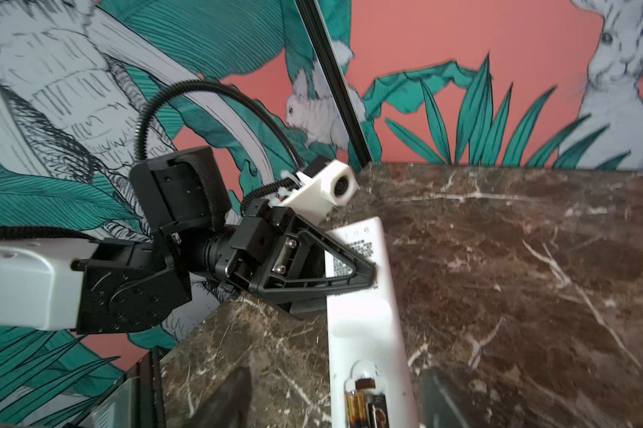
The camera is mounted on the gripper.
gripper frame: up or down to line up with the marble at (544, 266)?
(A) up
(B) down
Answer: B
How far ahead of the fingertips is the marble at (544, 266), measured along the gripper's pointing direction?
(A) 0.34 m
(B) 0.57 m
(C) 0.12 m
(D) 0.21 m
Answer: D
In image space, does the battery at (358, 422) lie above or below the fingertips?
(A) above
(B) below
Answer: B
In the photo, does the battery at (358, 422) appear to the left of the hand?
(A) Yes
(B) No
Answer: B
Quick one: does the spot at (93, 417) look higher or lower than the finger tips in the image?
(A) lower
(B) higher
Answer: A
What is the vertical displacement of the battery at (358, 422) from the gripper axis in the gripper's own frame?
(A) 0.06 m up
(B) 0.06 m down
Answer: B
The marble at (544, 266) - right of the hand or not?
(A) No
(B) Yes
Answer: B
